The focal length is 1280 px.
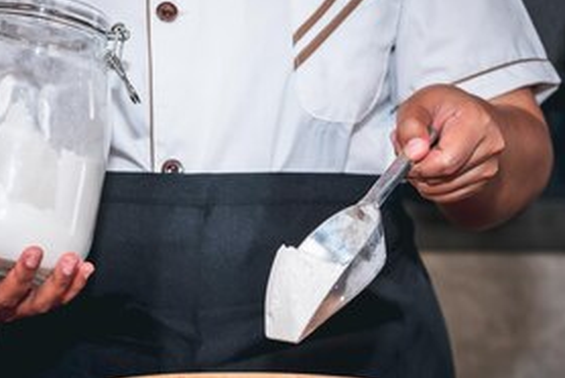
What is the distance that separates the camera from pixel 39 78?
1.10 m

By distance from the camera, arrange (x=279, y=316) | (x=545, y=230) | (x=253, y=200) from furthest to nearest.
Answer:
1. (x=545, y=230)
2. (x=253, y=200)
3. (x=279, y=316)

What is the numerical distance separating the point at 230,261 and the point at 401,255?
0.21m

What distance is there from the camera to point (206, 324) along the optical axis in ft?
4.30

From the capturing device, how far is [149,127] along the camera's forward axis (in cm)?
139

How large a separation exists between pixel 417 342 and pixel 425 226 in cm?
325

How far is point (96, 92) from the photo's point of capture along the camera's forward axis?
114 cm

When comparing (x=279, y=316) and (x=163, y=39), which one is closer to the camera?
(x=279, y=316)

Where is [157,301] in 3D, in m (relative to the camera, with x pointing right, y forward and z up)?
(-0.13, 1.32, -0.12)

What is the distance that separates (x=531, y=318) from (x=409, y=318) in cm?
230

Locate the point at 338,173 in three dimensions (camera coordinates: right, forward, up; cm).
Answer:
(6, 135, 2)

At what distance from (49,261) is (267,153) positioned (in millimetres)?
374

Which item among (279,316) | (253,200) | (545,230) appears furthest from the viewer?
(545,230)

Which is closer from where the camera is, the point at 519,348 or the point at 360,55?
the point at 360,55

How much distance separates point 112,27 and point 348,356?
0.43m

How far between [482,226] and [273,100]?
0.29 metres

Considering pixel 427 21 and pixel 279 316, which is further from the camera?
pixel 427 21

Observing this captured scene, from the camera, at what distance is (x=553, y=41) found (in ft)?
14.8

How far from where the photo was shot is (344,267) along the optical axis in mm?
1078

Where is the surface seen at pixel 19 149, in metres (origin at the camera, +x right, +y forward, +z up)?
(-0.22, 1.07, 0.03)

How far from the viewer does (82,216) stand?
1110mm

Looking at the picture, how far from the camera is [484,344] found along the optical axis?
3.56m

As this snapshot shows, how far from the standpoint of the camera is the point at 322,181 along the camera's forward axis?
1.34 metres
